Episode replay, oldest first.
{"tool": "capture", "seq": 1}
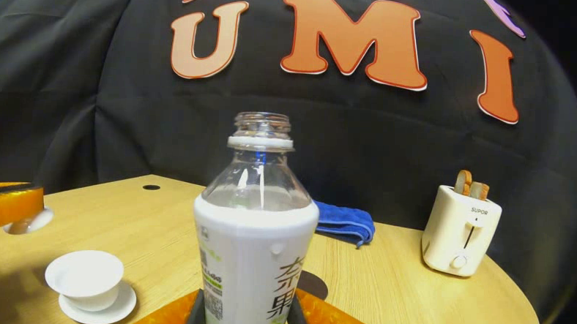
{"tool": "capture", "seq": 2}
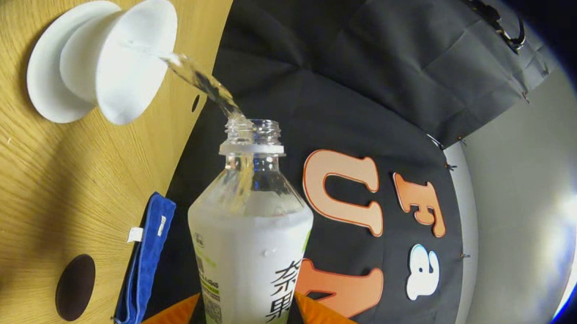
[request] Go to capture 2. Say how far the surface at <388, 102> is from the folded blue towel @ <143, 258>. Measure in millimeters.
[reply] 1106 mm.
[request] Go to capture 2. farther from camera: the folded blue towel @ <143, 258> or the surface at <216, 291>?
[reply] The folded blue towel @ <143, 258>.
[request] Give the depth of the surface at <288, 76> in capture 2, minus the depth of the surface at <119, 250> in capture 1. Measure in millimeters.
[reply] 566 mm.
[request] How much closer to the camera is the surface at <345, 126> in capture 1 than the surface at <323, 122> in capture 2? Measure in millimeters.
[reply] 306 mm.
